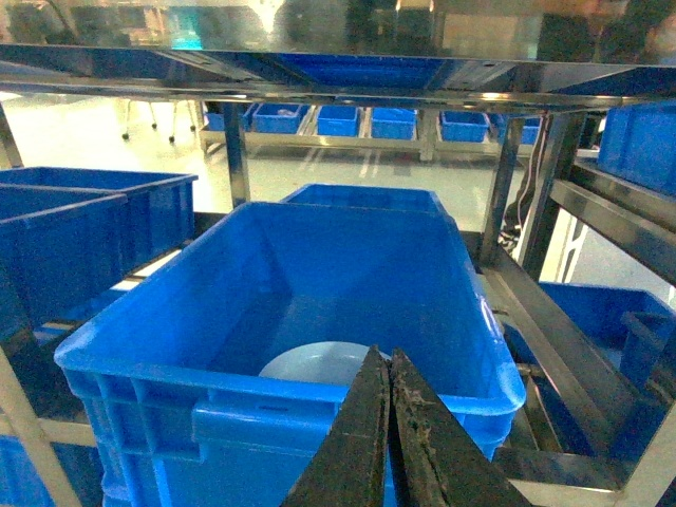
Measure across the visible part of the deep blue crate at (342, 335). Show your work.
True size ≈ 33.0 cm
Opposite edges: (77, 395), (487, 303)
Size in pixels = √((487 - 77)² + (395 - 303)²) = 420 px
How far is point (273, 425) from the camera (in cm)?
26.1
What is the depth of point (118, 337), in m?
0.341
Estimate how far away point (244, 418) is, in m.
0.263
